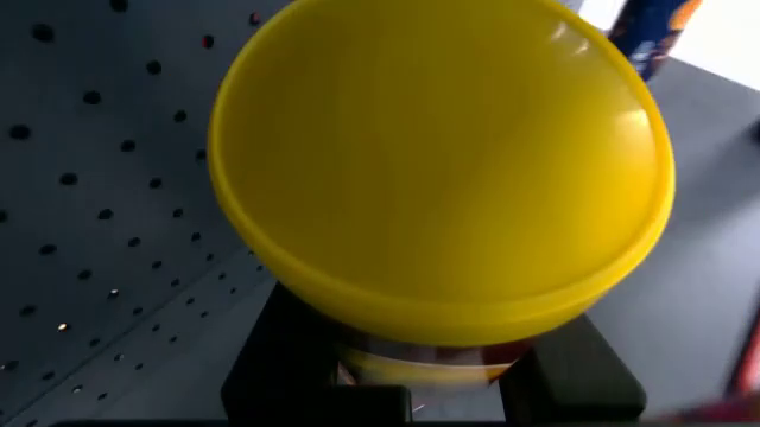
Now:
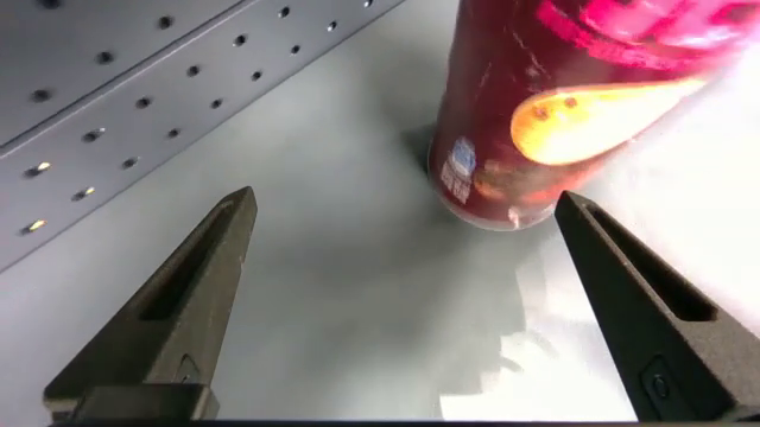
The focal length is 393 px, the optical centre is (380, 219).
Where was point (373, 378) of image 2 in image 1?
out of view
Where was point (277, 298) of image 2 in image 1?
out of view
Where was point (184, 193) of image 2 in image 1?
[208, 355]
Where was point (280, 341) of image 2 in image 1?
out of view
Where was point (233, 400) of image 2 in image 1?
out of view
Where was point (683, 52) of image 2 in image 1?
moved
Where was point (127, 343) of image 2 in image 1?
on the gripper
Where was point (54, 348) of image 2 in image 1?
out of view
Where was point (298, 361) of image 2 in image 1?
out of view
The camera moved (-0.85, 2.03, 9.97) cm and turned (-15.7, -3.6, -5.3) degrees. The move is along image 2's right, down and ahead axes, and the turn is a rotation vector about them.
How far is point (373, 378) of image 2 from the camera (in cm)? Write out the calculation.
In image 1: out of view, so can't triangulate
Depth: about 16.8 cm
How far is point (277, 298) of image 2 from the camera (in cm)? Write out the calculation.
In image 1: out of view, so can't triangulate
Depth: about 18.2 cm
